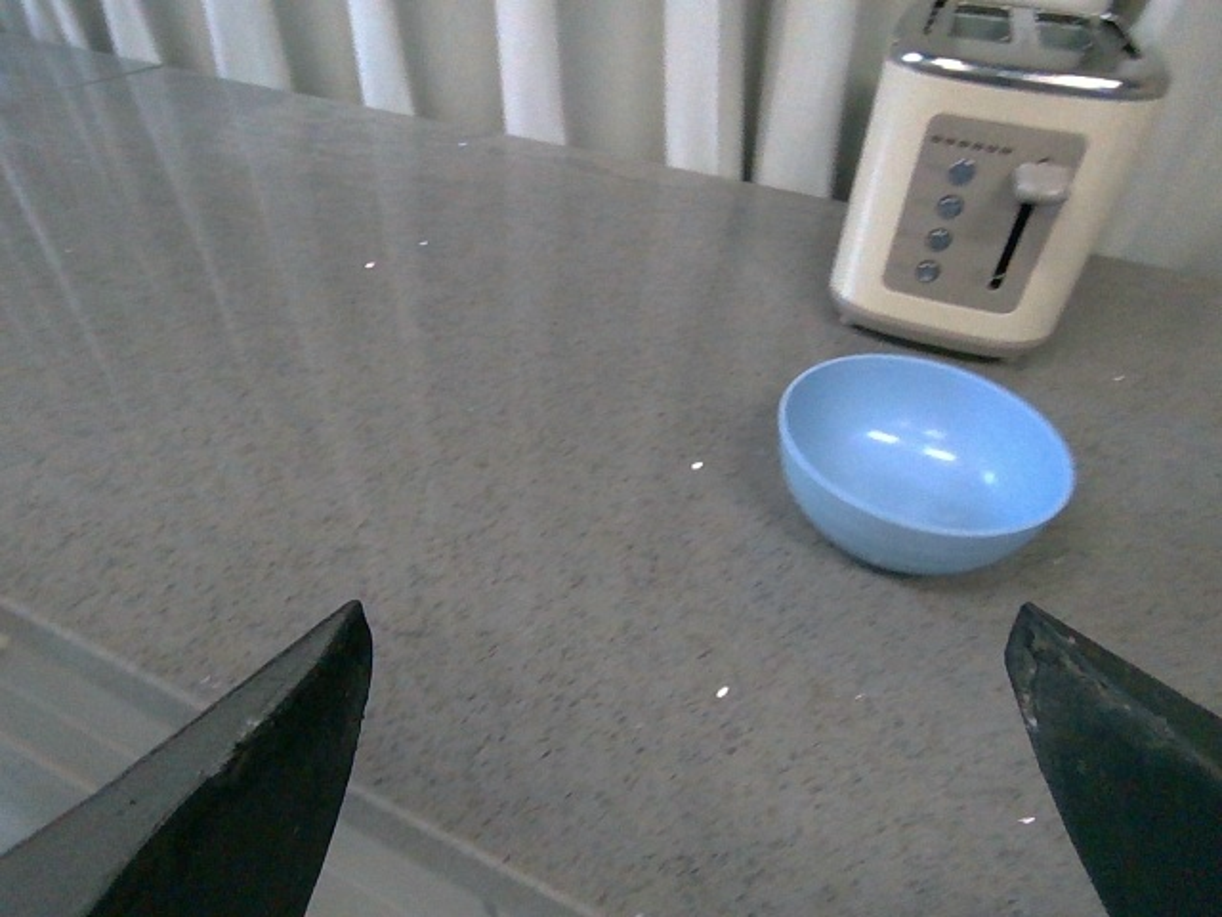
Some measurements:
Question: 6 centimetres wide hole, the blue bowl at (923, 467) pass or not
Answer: No.

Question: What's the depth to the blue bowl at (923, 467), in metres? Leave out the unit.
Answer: 0.408

